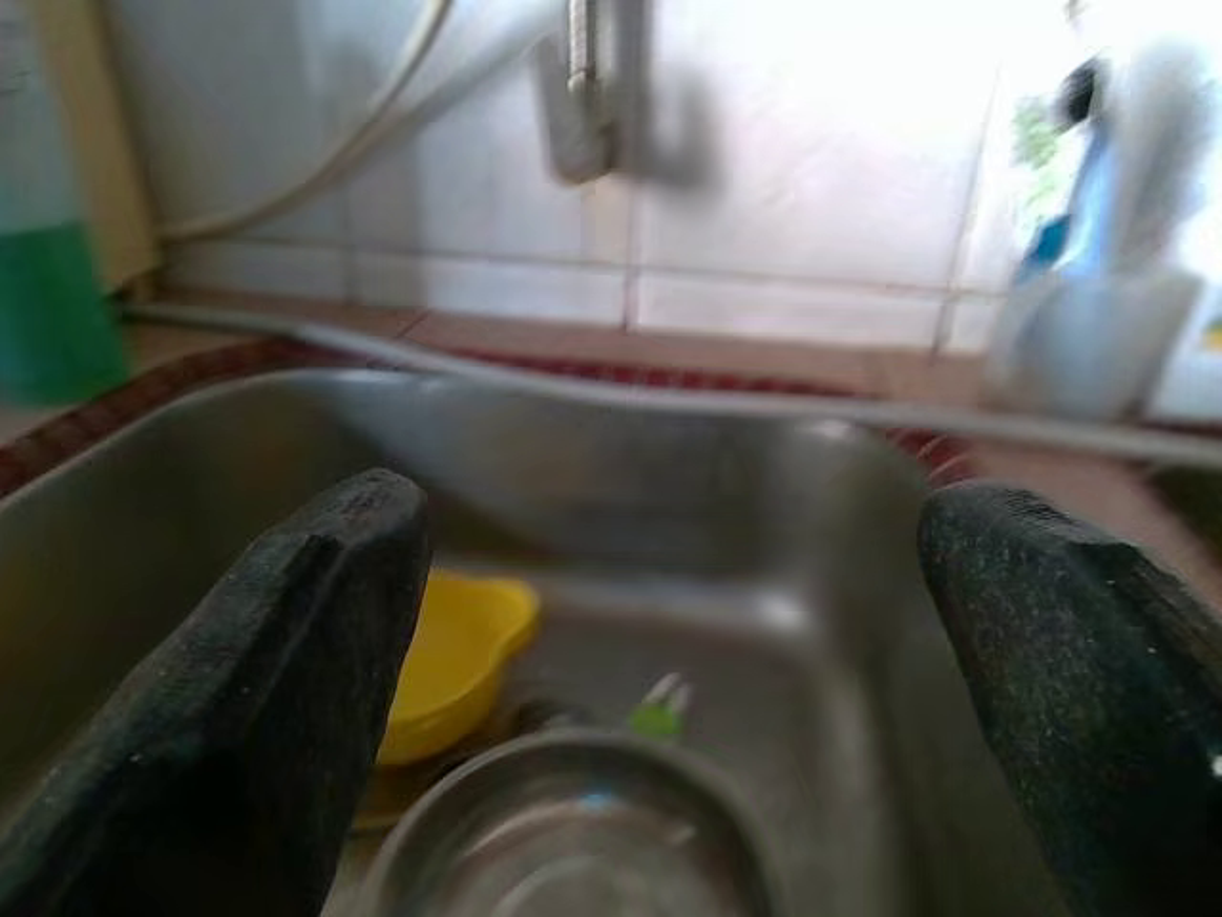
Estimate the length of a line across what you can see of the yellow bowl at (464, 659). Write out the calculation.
True span ≈ 9.7 cm
Endpoints: (436, 754), (489, 579)
Span in pixels = √((489 - 436)² + (754 - 579)²) = 183 px
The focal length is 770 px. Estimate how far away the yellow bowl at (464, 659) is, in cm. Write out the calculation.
Distance from the camera = focal length · true span / span in pixels = 770 · 9.7 / 183 = 40.8 cm
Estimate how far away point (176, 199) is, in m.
0.504
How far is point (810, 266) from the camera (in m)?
0.467
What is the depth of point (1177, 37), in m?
0.386
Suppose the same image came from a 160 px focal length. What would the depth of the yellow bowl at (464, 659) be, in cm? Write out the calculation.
Distance from the camera = focal length · true span / span in pixels = 160 · 9.7 / 183 = 8.5 cm
